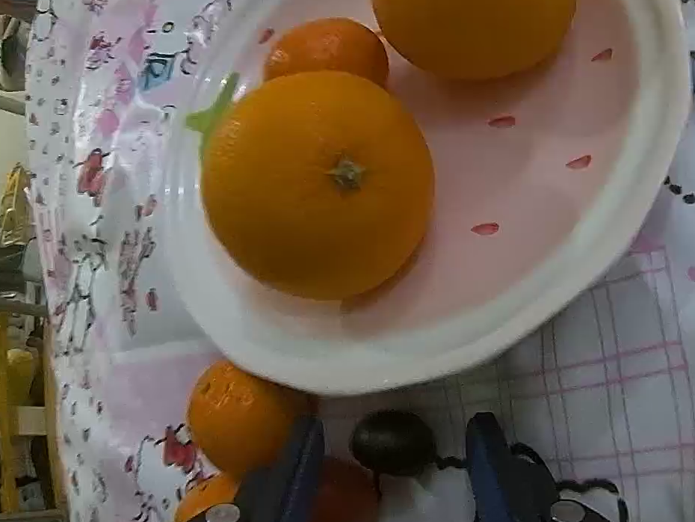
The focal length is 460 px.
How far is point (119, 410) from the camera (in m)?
0.208
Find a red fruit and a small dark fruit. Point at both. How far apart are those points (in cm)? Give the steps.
Red fruit: at (341, 499), depth ≈ 12.5 cm
Small dark fruit: at (391, 440), depth ≈ 12.2 cm
Offset across the image ≈ 2.4 cm
Depth offset = 12.5 - 12.2 = 0.3 cm
Distance = √(offset across the image² + depth offset²) = √(2.4² + 0.3²) = 2.4 cm
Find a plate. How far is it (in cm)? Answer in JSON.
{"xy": [660, 61], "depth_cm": 8.6}
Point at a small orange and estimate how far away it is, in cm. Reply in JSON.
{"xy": [233, 416], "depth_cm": 13.2}
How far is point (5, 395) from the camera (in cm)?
110.7
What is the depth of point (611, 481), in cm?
9.7
